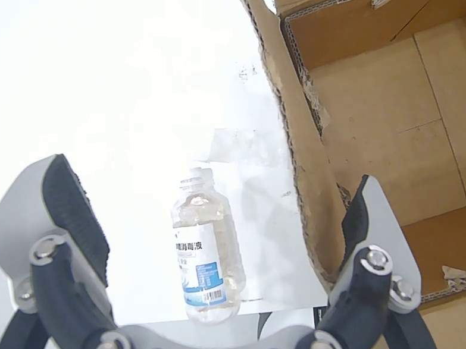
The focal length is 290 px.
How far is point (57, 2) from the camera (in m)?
0.410
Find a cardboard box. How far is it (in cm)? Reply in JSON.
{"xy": [436, 46], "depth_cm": 33.6}
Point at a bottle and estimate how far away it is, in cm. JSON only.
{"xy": [201, 216], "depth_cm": 32.4}
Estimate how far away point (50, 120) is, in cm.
40.9
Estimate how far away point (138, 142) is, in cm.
39.1
